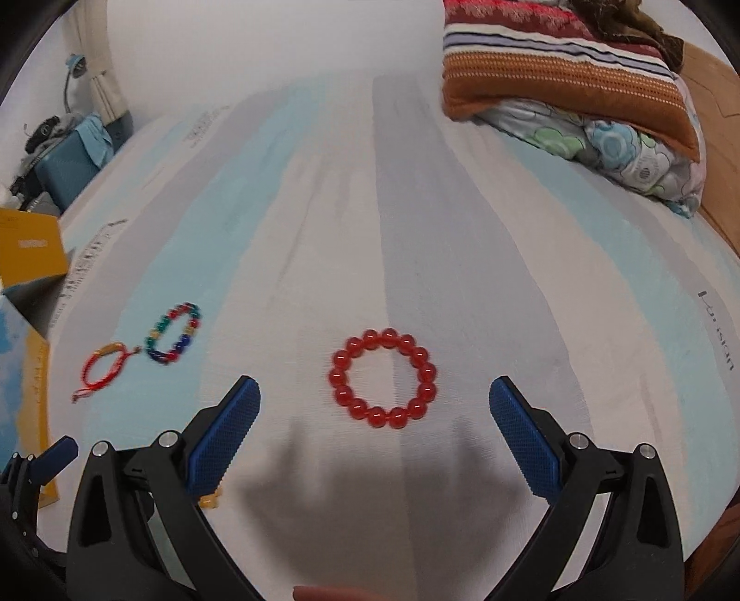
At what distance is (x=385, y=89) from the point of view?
685 millimetres

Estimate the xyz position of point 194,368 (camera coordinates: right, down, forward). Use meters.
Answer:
(-0.152, 0.056, 0.197)

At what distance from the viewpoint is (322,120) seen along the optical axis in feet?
1.846

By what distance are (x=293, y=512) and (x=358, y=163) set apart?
45.2cm

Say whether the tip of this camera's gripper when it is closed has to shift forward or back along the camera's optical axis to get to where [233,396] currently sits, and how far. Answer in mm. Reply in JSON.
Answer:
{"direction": "back", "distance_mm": 39}

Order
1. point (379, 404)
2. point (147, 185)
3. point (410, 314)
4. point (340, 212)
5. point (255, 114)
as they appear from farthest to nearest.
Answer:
point (255, 114) → point (147, 185) → point (340, 212) → point (410, 314) → point (379, 404)

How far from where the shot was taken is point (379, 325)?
22.4cm

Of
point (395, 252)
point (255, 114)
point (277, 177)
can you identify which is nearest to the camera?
point (395, 252)

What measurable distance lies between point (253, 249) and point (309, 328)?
5.12 inches

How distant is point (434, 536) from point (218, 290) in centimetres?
27.5

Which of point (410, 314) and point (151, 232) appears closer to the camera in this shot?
point (410, 314)

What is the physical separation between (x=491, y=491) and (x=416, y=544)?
0.059 metres

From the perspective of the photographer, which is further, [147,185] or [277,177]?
[147,185]

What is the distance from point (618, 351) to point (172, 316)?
0.436 metres

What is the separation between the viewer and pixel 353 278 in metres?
0.257

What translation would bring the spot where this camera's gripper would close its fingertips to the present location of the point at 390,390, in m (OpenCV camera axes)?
(0.008, 0.025, 0.062)

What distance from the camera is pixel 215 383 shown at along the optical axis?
0.190 meters

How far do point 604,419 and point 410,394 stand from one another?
0.168 metres

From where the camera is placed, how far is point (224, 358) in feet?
0.669

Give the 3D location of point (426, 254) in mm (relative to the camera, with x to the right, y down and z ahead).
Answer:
(48, -46, 277)

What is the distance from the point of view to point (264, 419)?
0.176 meters

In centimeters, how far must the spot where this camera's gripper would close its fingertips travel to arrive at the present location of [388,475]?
7.7

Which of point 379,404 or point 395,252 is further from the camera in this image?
point 395,252

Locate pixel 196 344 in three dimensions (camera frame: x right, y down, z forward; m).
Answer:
(-0.159, 0.037, 0.211)

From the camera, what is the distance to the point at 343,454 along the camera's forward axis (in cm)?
16.4

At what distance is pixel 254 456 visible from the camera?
0.522 feet

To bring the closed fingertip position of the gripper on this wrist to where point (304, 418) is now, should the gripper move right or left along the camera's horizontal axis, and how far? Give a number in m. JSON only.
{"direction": "left", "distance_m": 0.051}
